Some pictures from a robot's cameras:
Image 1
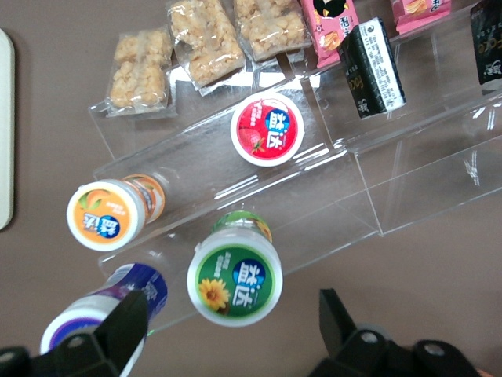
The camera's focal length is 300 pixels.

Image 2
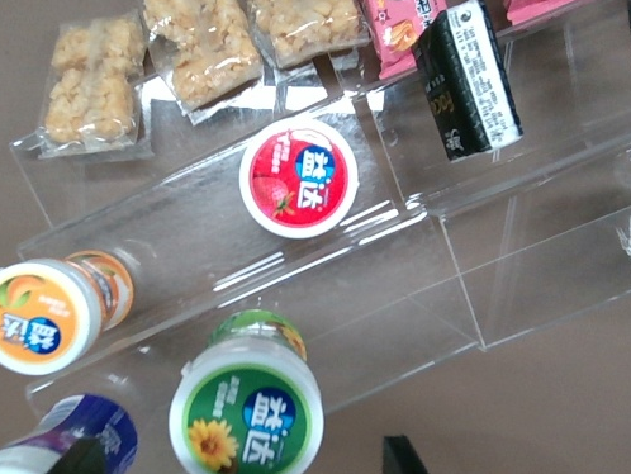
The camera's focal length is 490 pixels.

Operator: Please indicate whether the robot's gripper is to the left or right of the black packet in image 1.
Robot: left
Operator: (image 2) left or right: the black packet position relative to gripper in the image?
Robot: right
